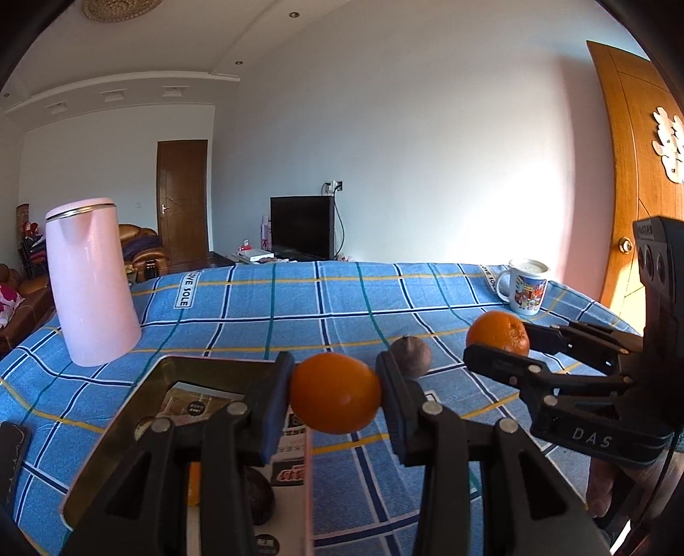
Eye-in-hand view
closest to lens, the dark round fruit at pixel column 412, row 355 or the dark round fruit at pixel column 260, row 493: dark round fruit at pixel column 260, row 493
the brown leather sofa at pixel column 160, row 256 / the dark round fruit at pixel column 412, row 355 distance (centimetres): 332.8
